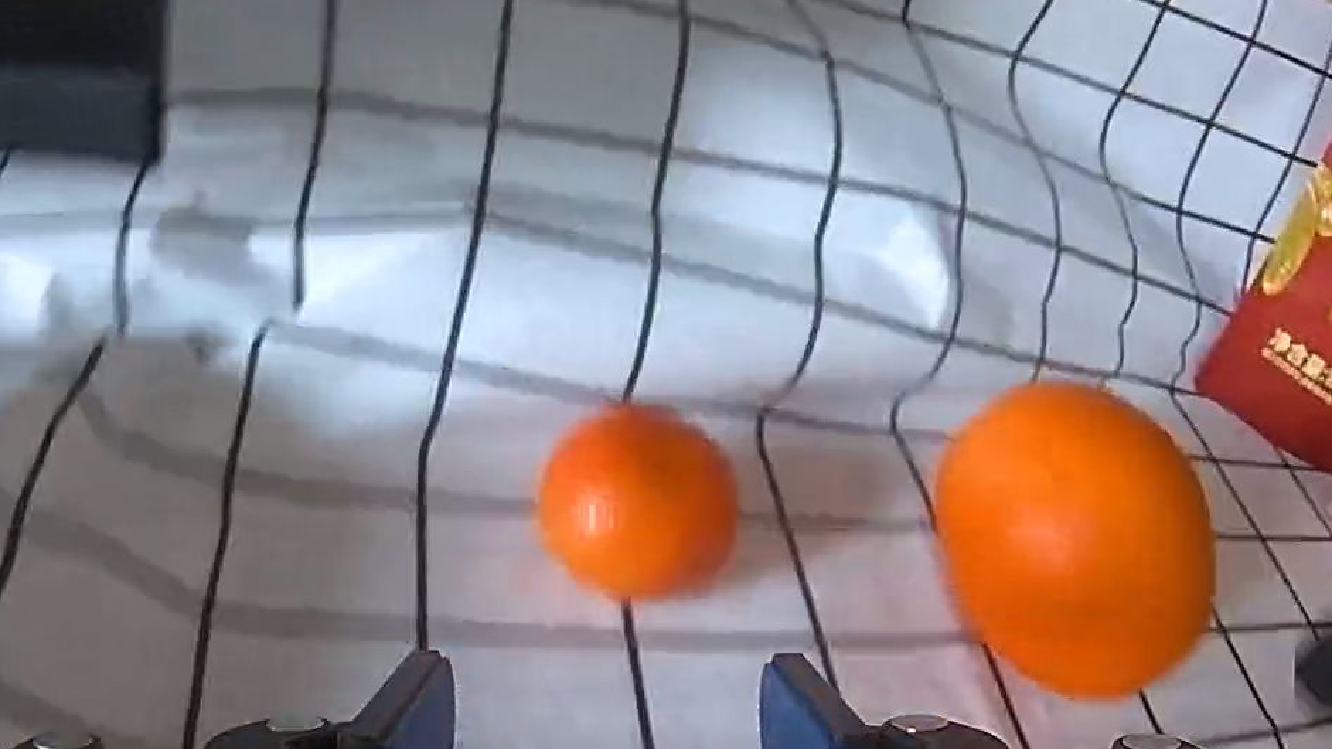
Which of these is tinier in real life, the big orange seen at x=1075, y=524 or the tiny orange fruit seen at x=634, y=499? tiny orange fruit
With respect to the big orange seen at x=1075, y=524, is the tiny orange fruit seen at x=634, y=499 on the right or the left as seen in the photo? left
